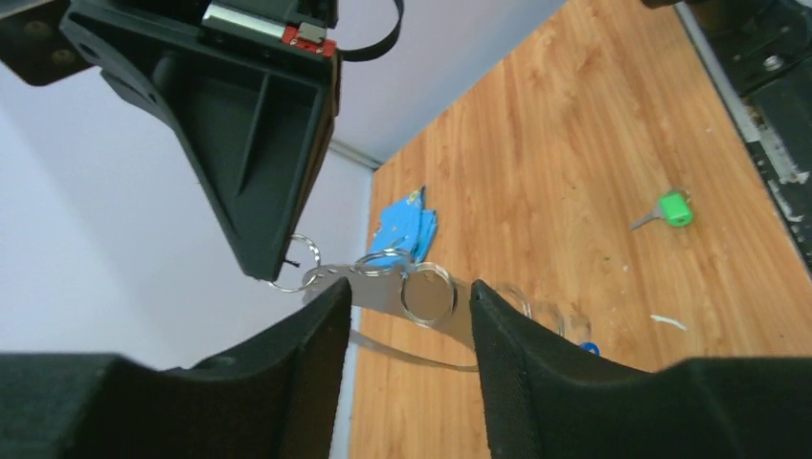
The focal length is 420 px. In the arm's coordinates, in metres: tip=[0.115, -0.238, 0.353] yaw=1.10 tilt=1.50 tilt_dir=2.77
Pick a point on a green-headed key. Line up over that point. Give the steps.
Green-headed key: pixel (672, 209)
Spot straight below the gripper: (775, 405)
Error right in the image ≈ -0.010 m
Error up in the image ≈ 0.186 m
Image right, in the arm's axes = (cos(yaw), sin(yaw)) = (cos(1.10), sin(1.10)) = (0.454, 0.891)
Image up, in the arm's axes = (-sin(yaw), cos(yaw)) = (-0.891, 0.454)
Move = error right · image right + error up · image up = -0.010 · (0.454, 0.891) + 0.186 · (-0.891, 0.454) = (-0.170, 0.076) m
New position = tip + move = (0.115, -0.238) + (-0.170, 0.076) = (-0.055, -0.162) m
Length of the move = √((-0.170)² + 0.076²) = 0.186 m
Already lined up (within 0.02 m)? 0.186 ≥ 0.02, so no
